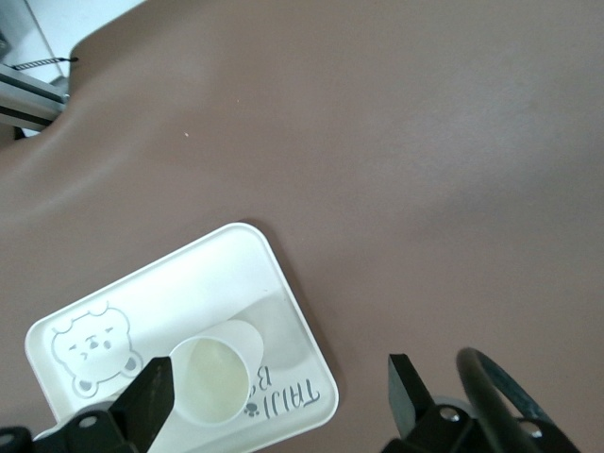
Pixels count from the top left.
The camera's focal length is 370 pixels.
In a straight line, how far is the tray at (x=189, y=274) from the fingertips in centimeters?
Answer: 24.7cm
